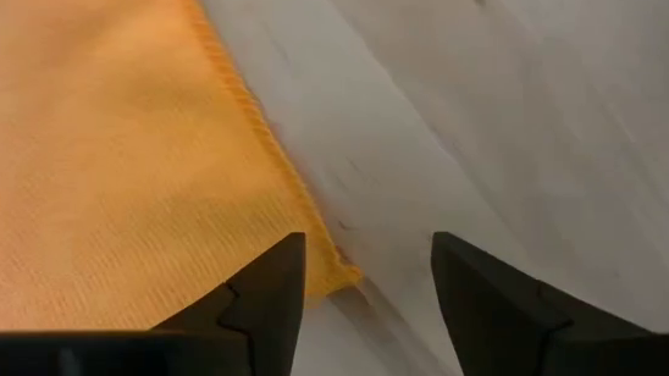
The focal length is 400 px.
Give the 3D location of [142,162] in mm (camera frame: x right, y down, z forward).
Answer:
(-58, -8, 119)

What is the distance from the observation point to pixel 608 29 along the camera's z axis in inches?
4.38

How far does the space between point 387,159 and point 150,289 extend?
3.19 inches

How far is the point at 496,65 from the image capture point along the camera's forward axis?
0.113 metres

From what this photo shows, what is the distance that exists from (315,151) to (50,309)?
94mm

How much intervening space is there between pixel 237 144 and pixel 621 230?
116mm

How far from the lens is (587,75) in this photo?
0.112 m

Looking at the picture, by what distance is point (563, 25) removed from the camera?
0.366 ft

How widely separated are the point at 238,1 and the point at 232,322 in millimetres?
95

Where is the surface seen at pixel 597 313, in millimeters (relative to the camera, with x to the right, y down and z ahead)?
(43, 20, 63)

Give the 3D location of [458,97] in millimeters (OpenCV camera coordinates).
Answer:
(36, -27, 114)

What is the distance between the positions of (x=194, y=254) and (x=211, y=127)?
0.039 m

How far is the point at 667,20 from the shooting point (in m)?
0.110

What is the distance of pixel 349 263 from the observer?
0.118 meters

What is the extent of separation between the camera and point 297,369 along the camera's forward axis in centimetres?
11.8

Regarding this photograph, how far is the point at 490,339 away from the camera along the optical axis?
0.075 metres

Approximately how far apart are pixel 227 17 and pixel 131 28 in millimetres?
30

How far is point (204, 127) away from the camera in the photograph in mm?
118
